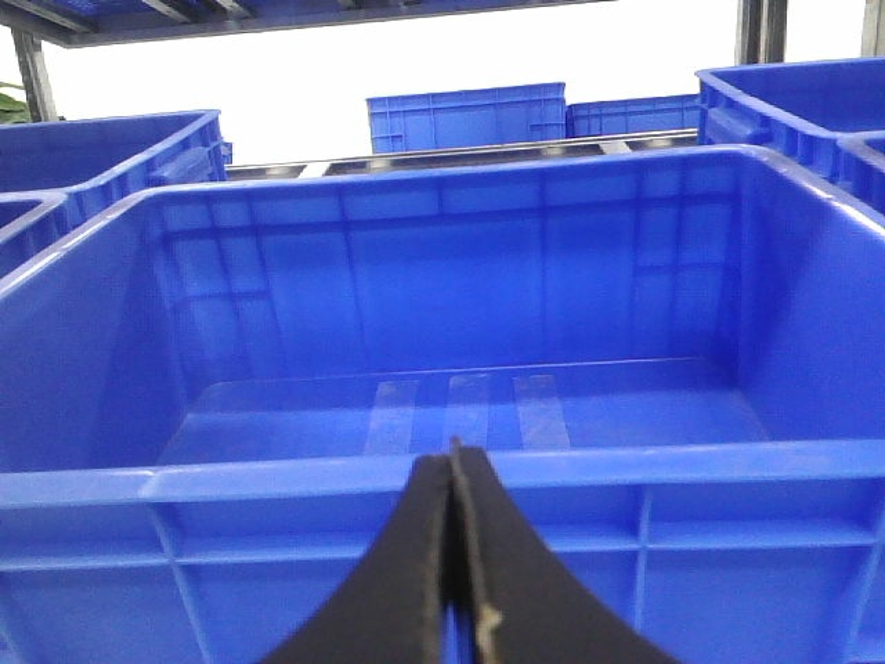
fingers to the empty blue box at (457, 477) how far
In mm, please. 18 mm
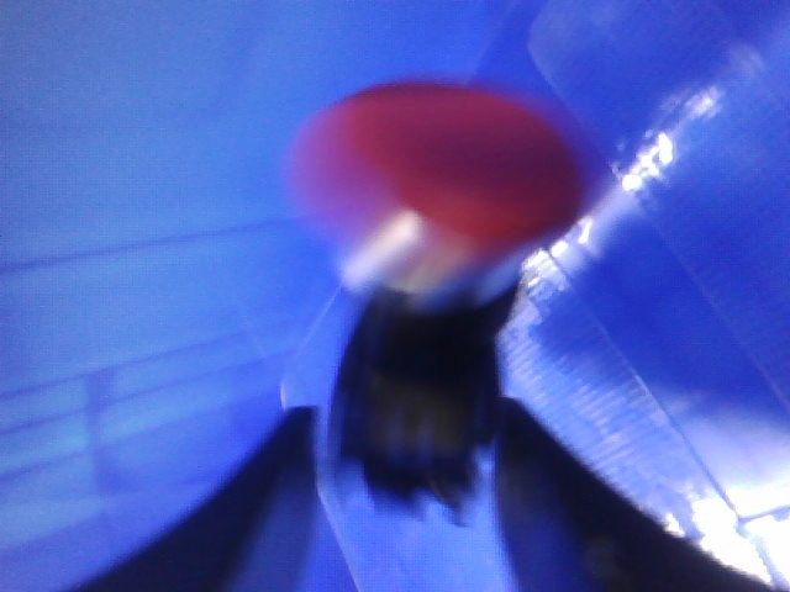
fingers to the button at (433, 247) how far
In mm, please. 39 mm
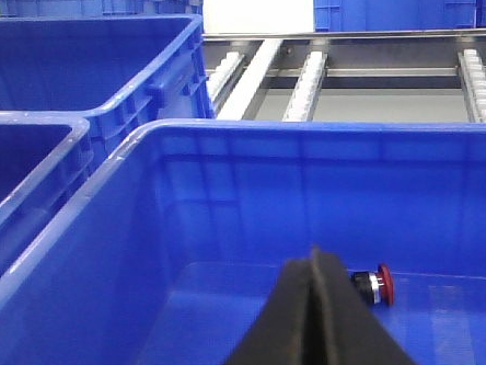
fingers to the single red button at (375, 286) how far
In mm, please. 376 mm
